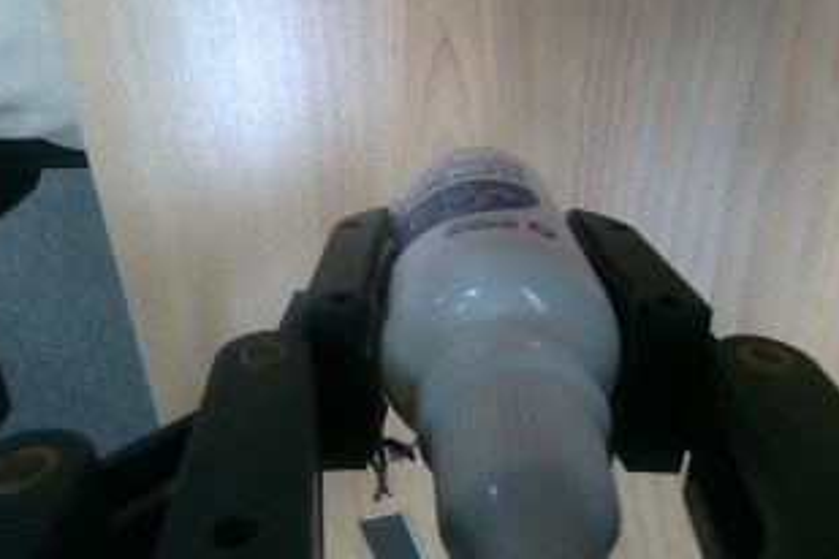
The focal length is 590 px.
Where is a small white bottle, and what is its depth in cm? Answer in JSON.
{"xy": [498, 343], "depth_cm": 6.8}
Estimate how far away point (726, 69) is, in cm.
18.9
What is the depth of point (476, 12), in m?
0.184
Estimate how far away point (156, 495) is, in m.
0.065
